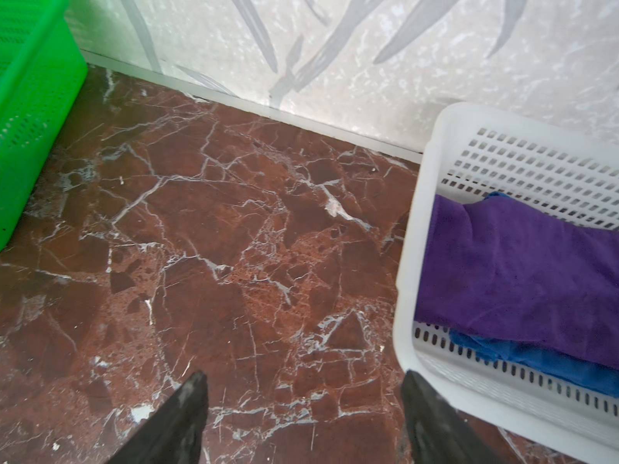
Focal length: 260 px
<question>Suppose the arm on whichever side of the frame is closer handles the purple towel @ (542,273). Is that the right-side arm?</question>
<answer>Yes</answer>
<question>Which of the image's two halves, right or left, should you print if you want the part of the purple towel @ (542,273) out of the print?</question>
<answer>Left</answer>
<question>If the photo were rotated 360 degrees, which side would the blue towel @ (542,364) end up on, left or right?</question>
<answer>Right</answer>
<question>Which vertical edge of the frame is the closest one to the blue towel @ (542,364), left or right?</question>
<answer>Right</answer>
